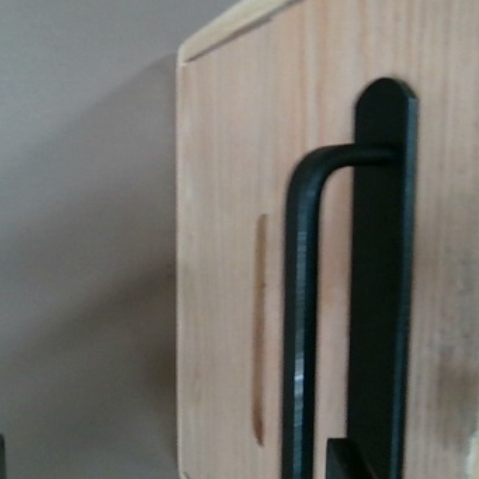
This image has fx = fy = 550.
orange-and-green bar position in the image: not in this picture
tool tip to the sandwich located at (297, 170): not in frame
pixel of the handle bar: (298, 364)
